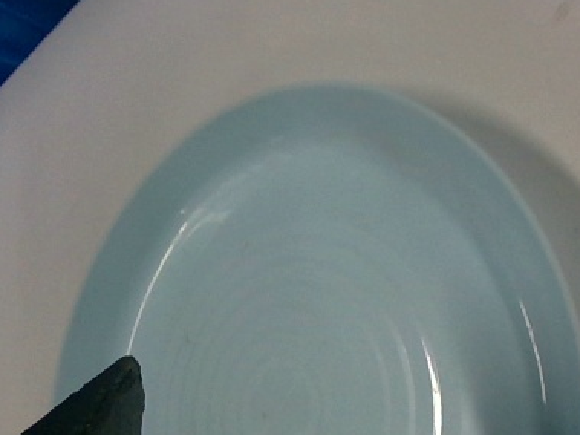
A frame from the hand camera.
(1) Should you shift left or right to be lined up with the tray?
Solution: Left
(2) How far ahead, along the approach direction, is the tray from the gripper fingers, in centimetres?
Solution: Around 6.3 cm
